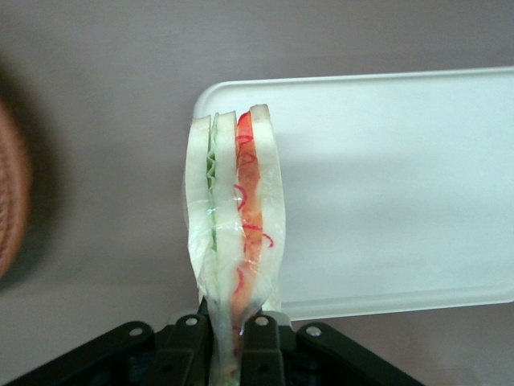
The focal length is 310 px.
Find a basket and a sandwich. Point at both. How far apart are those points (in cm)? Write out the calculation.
Basket: at (10, 201), depth ≈ 25.7 cm
Sandwich: at (234, 240), depth ≈ 15.2 cm
Gap in the image plane ≈ 19.6 cm
Depth gap = 25.7 - 15.2 = 10.5 cm
Straight-line distance = sqrt(gap in the image plane^2 + depth gap^2) = sqrt(19.6^2 + 10.5^2) = 22.2 cm
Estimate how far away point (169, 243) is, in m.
0.341
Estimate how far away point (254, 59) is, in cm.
29.4
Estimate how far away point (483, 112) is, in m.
0.318
